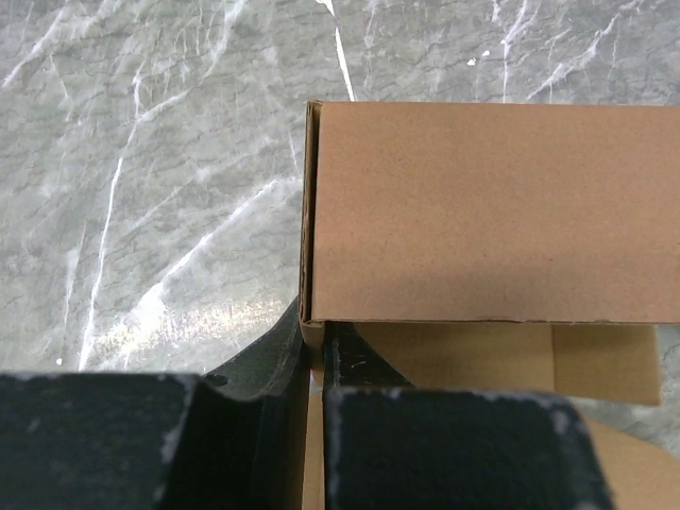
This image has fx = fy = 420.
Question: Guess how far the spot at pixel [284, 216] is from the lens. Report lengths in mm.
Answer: 202

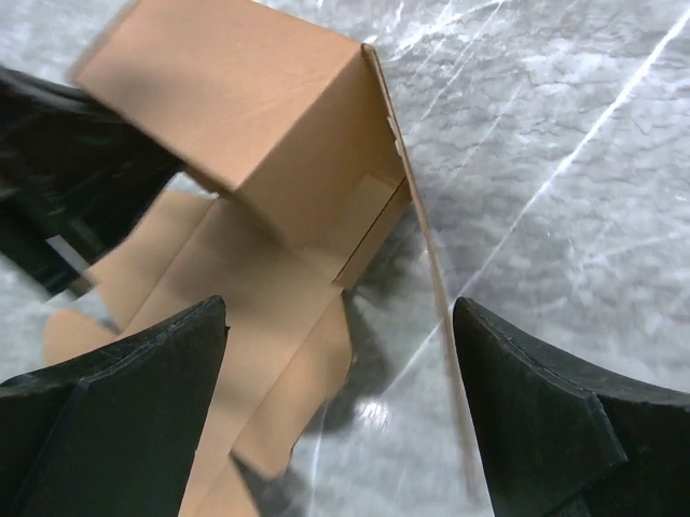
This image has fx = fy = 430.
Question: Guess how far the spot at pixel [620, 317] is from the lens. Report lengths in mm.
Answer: 187

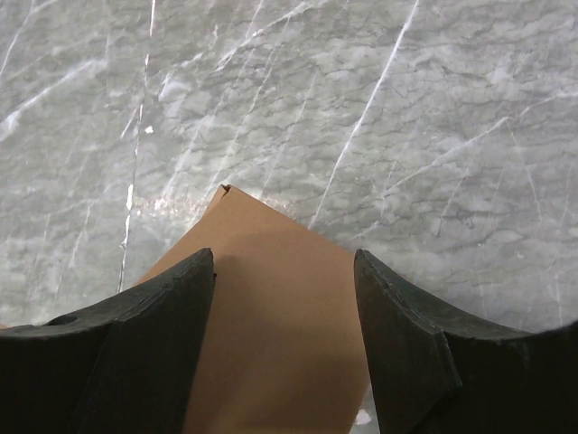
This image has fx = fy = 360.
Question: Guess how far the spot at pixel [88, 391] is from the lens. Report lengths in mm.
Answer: 62

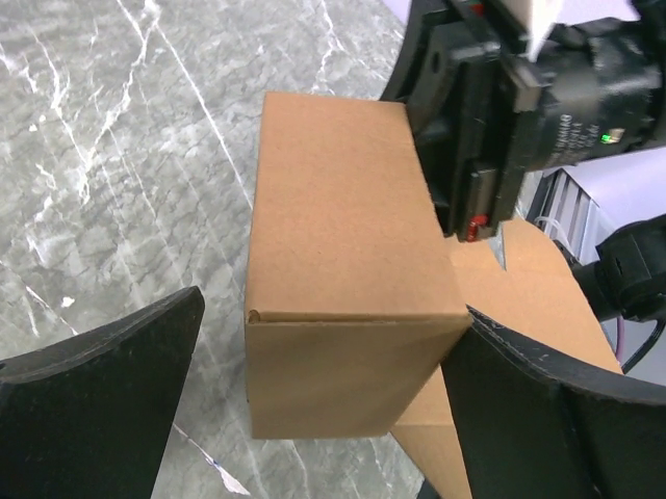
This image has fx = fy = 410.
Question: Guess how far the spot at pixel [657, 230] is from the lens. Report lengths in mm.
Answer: 366

